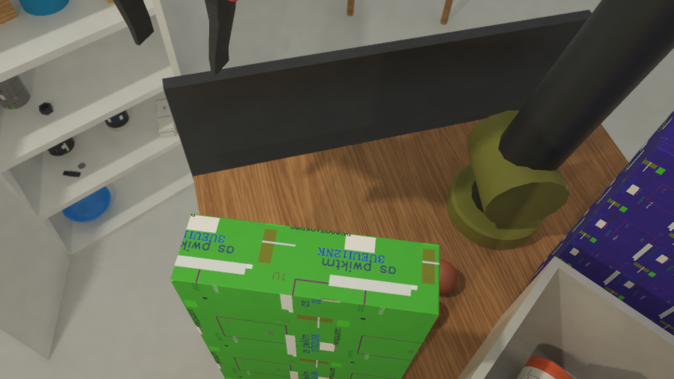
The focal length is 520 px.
<question>Can you tell how far the box at pixel (306, 299) is from the camera in inches? Roughly is fine.</question>
<answer>The camera sees the box at pixel (306, 299) at a depth of 14 inches.</answer>
<question>Can you tell how far the surface at (286, 364) is from the camera in inches? Roughly is fine.</question>
<answer>The image puts the surface at (286, 364) at a depth of 19 inches.</answer>
<question>is the camera less than 40 inches away from the surface at (80, 49)
True or false?</question>
<answer>False.</answer>
<question>Give me the depth of the surface at (380, 291). Use inches. Roughly is fine.</question>
<answer>The image puts the surface at (380, 291) at a depth of 14 inches.</answer>
<question>From the camera, how far is the surface at (36, 32) in inches? Roughly is fine.</question>
<answer>Along the camera's viewing axis, the surface at (36, 32) is 41 inches out.</answer>
